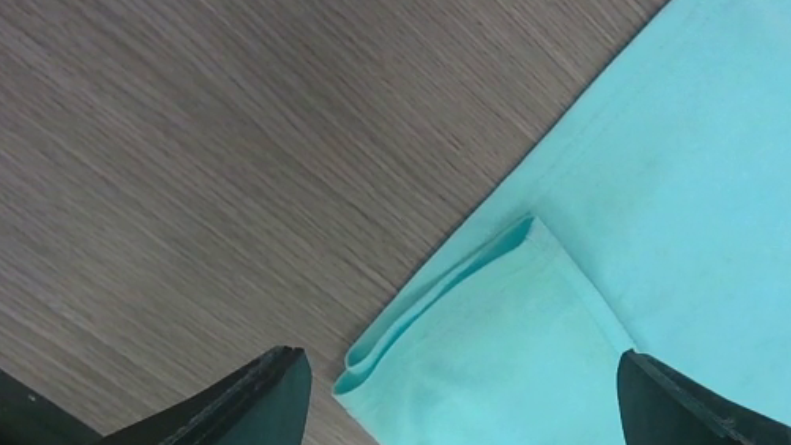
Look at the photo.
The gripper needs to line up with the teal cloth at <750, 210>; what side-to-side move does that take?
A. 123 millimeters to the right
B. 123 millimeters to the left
A
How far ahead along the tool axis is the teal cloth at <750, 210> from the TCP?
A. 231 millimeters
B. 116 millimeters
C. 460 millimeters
B
